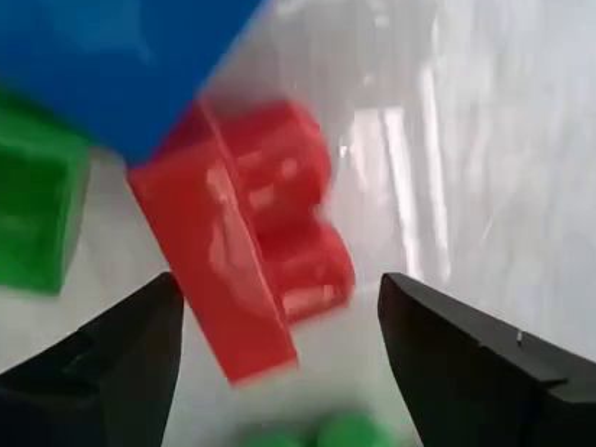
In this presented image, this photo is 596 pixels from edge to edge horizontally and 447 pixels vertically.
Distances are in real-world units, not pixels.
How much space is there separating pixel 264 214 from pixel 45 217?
45 mm

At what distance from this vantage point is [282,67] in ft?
0.357

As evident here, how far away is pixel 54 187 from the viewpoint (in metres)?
0.084

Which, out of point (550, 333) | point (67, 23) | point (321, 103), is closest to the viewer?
point (67, 23)

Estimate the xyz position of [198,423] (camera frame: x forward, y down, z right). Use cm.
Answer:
(17.4, 7.6, -3.8)

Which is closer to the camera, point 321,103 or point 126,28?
point 126,28

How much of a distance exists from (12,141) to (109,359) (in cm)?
4.2

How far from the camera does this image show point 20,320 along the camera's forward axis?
0.441 ft

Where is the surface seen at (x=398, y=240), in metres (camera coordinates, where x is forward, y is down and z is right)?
(0.143, 0.005, 0.029)

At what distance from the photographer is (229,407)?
17.2 cm

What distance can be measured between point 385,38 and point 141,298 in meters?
0.079

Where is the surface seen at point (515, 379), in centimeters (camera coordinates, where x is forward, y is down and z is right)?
(6.8, 2.1, 2.9)

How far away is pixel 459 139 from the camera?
0.420ft

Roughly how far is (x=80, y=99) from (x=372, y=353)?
131 mm

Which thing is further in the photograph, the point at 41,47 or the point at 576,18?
the point at 576,18

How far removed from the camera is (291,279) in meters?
0.105

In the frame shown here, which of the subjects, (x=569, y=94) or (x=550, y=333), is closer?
(x=569, y=94)

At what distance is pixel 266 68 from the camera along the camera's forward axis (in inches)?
4.27

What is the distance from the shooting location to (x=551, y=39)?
118mm

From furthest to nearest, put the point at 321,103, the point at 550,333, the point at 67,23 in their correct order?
the point at 550,333, the point at 321,103, the point at 67,23

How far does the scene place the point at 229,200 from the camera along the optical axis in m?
0.088

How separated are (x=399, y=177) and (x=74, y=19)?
90 mm

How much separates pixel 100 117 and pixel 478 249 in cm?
11.7
